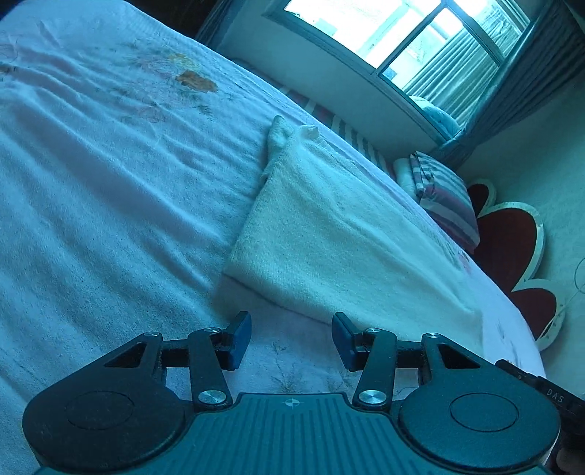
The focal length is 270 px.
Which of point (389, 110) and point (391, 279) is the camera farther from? point (389, 110)
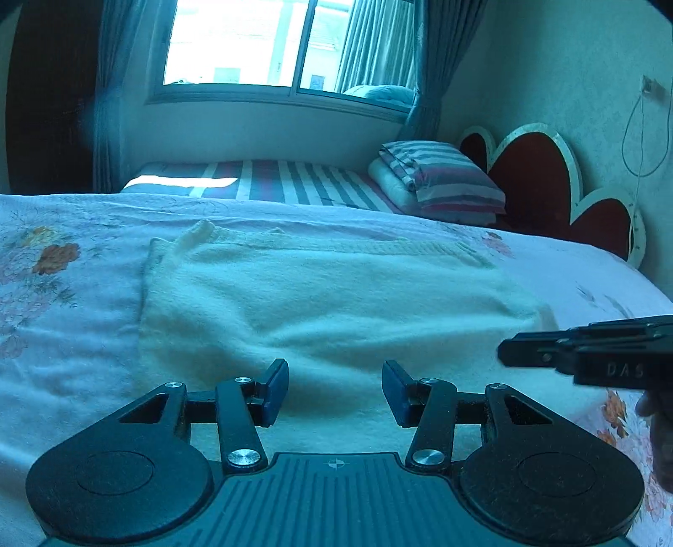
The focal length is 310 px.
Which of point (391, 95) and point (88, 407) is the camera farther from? point (391, 95)
